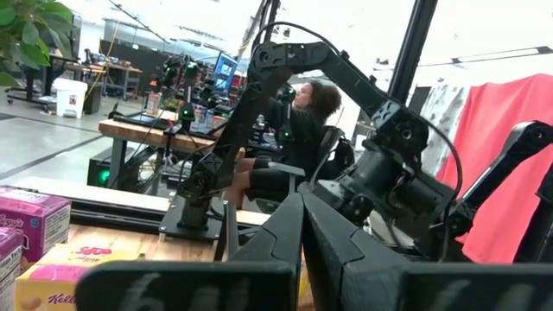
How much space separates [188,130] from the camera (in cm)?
160.0

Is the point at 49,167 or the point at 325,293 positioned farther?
the point at 49,167

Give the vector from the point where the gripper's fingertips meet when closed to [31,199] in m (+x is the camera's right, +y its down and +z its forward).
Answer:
(-0.254, 0.022, 0.163)

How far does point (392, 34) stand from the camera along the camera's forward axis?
14.451ft

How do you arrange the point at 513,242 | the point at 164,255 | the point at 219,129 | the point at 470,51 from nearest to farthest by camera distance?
the point at 164,255 < the point at 219,129 < the point at 513,242 < the point at 470,51

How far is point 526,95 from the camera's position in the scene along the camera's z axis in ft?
7.368

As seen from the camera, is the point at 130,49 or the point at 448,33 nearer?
the point at 448,33

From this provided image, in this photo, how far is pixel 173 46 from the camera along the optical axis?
4.707 m

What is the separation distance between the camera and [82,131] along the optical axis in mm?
4156

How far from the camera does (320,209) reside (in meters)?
0.089

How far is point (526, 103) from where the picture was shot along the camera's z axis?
223.3 centimetres

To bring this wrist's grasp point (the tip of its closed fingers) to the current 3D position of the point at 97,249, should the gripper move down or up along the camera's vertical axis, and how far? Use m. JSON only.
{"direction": "down", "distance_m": 0.055}

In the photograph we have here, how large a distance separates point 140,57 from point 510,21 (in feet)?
16.836

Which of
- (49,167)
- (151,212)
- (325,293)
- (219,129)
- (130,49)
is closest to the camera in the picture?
(325,293)

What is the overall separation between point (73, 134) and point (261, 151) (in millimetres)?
3454

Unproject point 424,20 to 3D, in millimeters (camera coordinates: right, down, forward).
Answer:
(304, -286, 577)

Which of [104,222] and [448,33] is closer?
[104,222]

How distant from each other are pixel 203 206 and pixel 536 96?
9.038 feet

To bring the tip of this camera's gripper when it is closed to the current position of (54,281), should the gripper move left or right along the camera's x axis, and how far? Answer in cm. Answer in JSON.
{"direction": "left", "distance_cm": 16.3}

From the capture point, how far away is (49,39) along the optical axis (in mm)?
300

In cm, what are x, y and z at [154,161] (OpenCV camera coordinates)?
(-117.3, 3.3, 263.4)

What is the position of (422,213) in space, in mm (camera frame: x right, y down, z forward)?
(212, 83, 411)

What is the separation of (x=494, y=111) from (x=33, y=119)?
5.859 meters

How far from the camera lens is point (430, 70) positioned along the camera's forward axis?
3.870m

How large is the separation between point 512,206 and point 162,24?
5.155 metres

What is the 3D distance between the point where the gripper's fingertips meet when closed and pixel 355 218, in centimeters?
32.4

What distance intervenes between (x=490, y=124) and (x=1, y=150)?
15.645 ft
